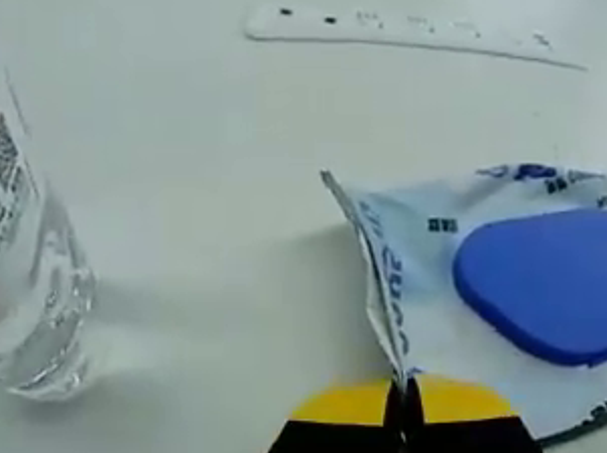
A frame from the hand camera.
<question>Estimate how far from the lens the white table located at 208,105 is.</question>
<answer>That's 0.214 metres.</answer>
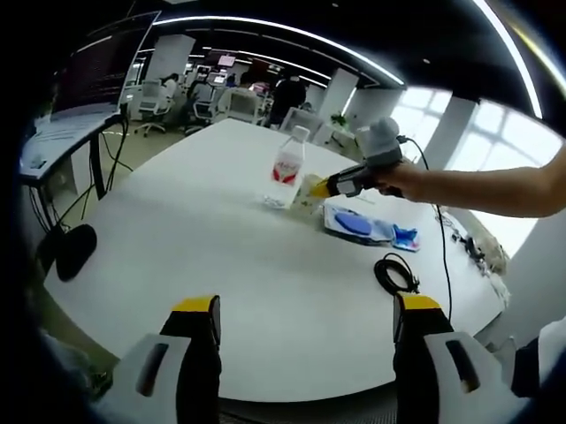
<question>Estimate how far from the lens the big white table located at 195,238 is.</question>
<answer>That's 0.255 metres.</answer>
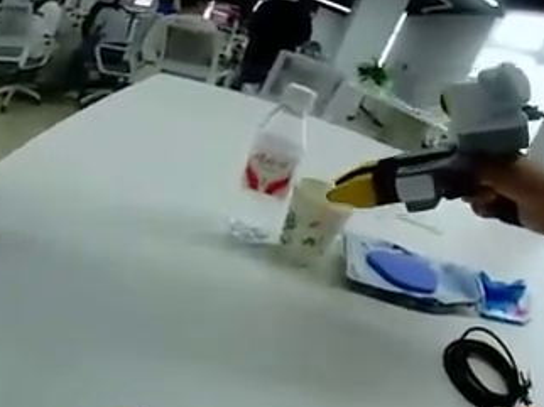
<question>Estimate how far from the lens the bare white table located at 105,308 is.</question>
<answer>That's 0.257 metres.</answer>
